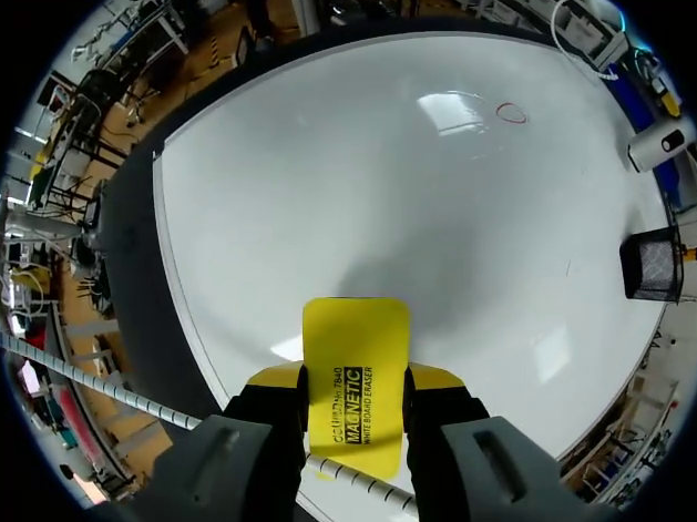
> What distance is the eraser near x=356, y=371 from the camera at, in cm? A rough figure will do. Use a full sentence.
The estimated depth of the eraser near x=356, y=371 from the camera is 9 cm.
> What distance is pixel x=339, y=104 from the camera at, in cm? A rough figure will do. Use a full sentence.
The estimated depth of pixel x=339, y=104 from the camera is 17 cm.
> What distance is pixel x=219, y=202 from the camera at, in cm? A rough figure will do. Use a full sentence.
The estimated depth of pixel x=219, y=202 from the camera is 18 cm.
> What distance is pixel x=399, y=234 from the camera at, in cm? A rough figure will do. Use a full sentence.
The estimated depth of pixel x=399, y=234 from the camera is 16 cm.
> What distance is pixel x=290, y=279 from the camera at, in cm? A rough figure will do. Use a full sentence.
The estimated depth of pixel x=290, y=279 from the camera is 16 cm.
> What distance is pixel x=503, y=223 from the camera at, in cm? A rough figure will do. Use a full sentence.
The estimated depth of pixel x=503, y=223 from the camera is 15 cm.
